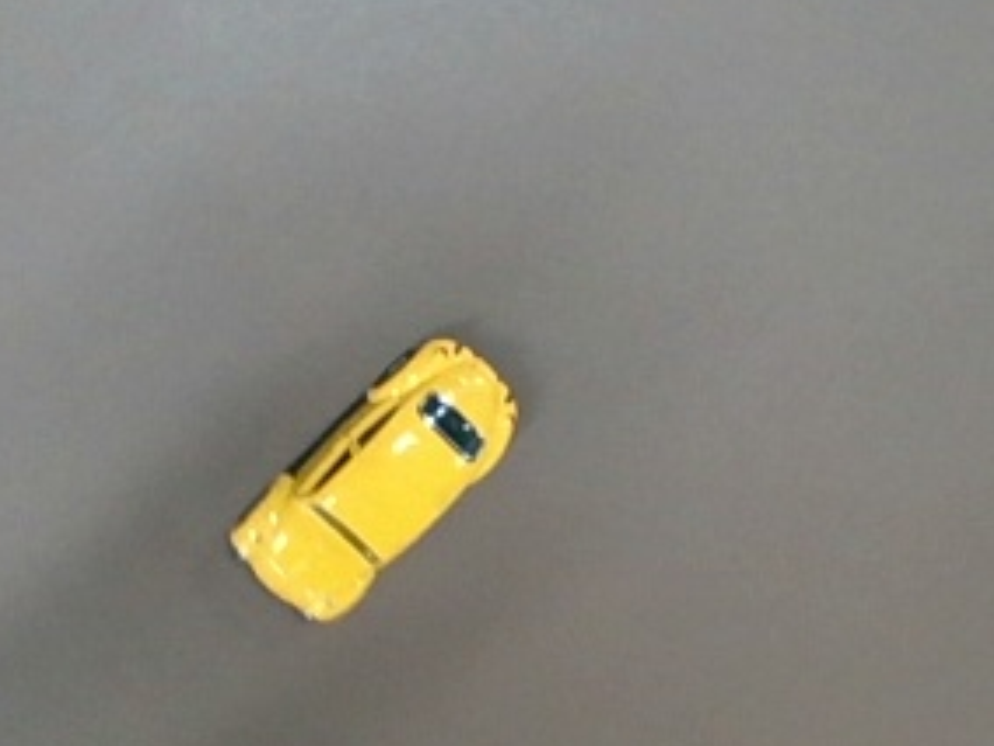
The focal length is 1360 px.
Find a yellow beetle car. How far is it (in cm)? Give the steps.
Position in the image: (428, 436)
Edges: (271, 585), (489, 367)
Apparent span = √((489 − 271)² + (585 − 367)²) = 308 px
Real span ≈ 10.4 cm
Depth = focal length × real span ÷ apparent span = 1360 × 10.4 ÷ 308 = 45.9 cm
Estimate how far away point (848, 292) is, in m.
0.48
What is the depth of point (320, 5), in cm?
44.0
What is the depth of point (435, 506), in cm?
45.5
